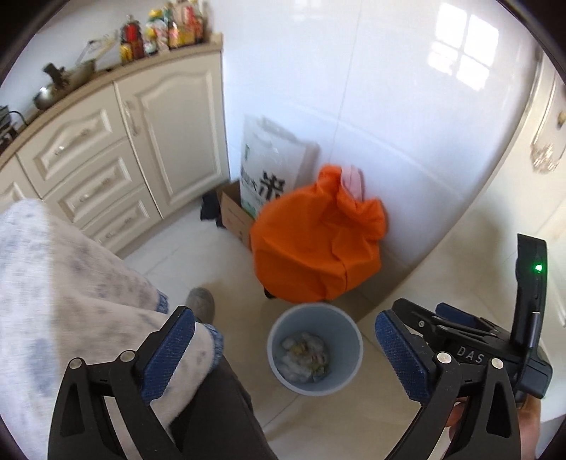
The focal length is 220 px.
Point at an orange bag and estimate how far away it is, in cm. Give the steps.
Location: (315, 238)
Opposite edges: (258, 279), (379, 201)
Size in the image = sqrt((379 - 258)**2 + (279 - 201)**2) = 144 px
Real size ~ 37.5 cm
Distance = focal length * real size / size in the image = 220 * 37.5 / 144 = 57.3 cm
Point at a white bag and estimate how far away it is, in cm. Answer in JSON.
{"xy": [272, 154], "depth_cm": 60.0}
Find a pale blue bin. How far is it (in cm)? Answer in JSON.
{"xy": [327, 321], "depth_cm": 62.4}
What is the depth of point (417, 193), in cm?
45.4
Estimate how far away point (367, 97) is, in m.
0.395
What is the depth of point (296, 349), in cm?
68.2
